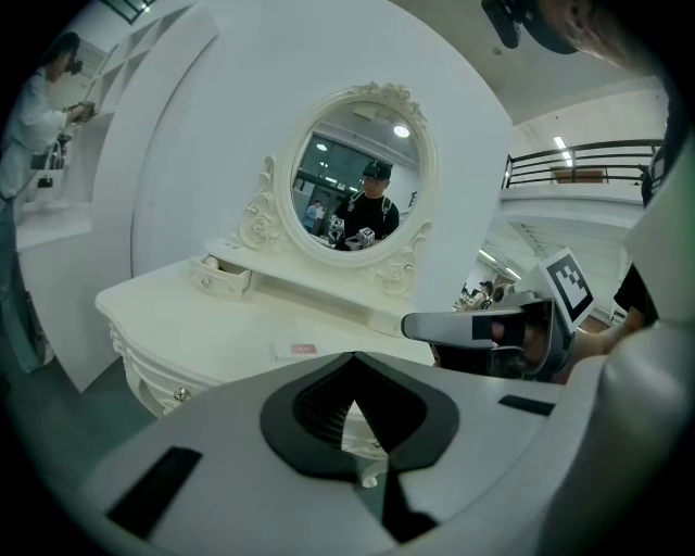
[request] Range to the surface at column 226, row 359, in centimeters? Just the number.
[reply] 22.9
[request] What distance separates the surface at column 303, row 303 from the camera, in centimeters? Just the number.
[reply] 53.1
[request] Estimate depth: the surface at column 245, row 294. Give it in centimeters. Just the number.
[reply] 43.6
[request] For the surface at column 229, row 343 and the surface at column 294, row 128, which is farther from the camera?
[reply] surface at column 294, row 128
[request] At what distance from the camera does the surface at column 429, row 139 appear, in centimeters? Just the number.
[reply] 45.6
[request] Let me check the distance from the surface at column 226, row 359 to the surface at column 294, row 128. Give it in centimeters. Just the number.
[reply] 66.7
[request] the depth at the surface at column 305, row 378, in centimeters? Just the number.
[reply] 7.3
[request] Please compute the straight-line distance between the surface at column 303, row 303 and the surface at column 229, row 343. Give it in centimeters. Just the number.
[reply] 28.2
